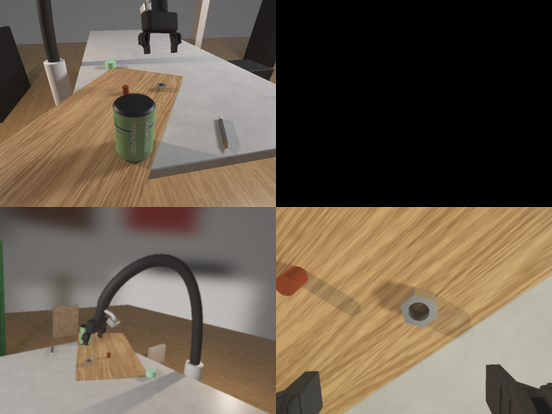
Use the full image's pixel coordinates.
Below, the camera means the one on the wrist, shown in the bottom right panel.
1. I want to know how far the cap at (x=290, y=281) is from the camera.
~22.5 cm
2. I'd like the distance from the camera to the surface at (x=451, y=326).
~26.7 cm
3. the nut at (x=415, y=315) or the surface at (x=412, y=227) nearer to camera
the surface at (x=412, y=227)
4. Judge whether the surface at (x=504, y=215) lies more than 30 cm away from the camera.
no
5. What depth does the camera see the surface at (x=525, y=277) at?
~23.2 cm
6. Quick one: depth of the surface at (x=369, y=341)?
~28.5 cm
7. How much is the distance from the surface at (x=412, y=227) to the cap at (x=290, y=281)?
~11.8 cm
